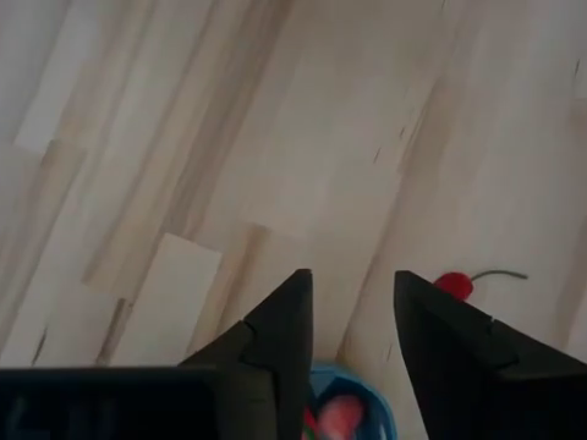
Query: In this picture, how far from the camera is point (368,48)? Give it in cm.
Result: It's 26.8 centimeters away.
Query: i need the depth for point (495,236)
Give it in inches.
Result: Depth: 10.0 inches.
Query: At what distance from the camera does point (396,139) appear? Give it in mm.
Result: About 262 millimeters from the camera.
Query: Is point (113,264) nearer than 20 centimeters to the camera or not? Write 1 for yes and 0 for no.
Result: 0
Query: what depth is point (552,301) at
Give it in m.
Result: It's about 0.249 meters away.
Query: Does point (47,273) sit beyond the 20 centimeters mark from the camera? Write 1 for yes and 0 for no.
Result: 1
